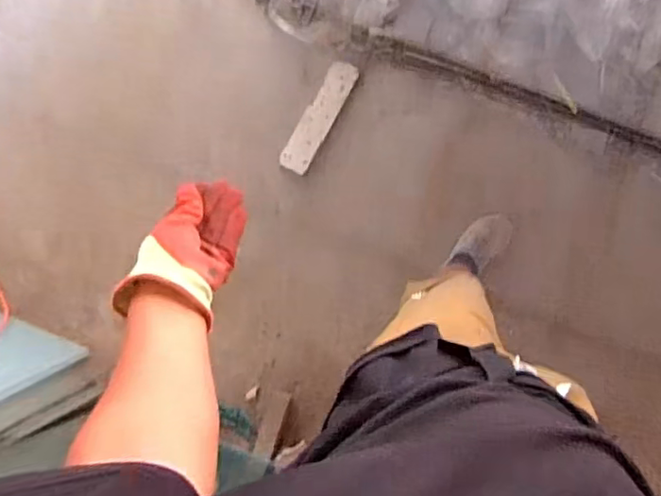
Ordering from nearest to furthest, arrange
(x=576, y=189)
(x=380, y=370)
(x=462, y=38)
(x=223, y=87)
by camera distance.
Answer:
(x=380, y=370), (x=462, y=38), (x=576, y=189), (x=223, y=87)

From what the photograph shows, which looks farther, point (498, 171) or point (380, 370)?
point (498, 171)

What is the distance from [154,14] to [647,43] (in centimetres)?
134.3

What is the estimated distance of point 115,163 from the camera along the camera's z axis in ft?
5.75

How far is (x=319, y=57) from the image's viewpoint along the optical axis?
1588 mm

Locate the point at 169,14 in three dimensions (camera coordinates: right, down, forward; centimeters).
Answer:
(-43.8, -66.6, 170.0)

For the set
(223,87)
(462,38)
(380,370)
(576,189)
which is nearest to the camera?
(380,370)

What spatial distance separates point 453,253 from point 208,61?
889mm

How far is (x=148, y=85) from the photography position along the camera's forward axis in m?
1.72

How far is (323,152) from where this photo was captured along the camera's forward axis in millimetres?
1582

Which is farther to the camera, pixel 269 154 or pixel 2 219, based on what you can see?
pixel 2 219

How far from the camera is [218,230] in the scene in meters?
0.74

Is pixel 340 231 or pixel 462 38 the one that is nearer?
pixel 462 38

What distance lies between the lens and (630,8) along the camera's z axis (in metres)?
1.12

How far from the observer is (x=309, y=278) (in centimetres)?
157.9

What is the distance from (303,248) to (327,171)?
0.22 m

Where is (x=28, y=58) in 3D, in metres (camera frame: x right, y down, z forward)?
(-0.825, -0.543, 1.791)

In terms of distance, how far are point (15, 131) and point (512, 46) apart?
140.8 centimetres

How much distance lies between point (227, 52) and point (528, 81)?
86.9 cm

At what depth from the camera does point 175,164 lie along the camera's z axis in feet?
5.55

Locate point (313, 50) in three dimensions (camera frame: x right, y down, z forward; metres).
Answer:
(-0.040, -0.551, 1.582)

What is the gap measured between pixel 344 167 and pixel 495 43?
1.725 ft

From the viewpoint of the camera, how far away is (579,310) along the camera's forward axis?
5.172 feet
